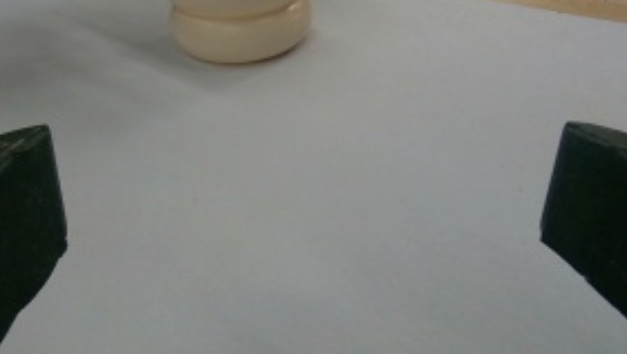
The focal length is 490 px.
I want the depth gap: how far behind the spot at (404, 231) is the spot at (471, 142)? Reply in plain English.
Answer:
Roughly 0.05 meters.
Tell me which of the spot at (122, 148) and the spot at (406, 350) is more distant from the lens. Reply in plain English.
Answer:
The farther one is the spot at (122, 148).
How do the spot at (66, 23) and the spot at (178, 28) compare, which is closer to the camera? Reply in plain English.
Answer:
The spot at (178, 28), I think.
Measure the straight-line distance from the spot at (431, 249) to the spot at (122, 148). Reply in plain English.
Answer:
approx 0.17 meters
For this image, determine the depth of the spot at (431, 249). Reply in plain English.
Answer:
About 0.20 meters from the camera.
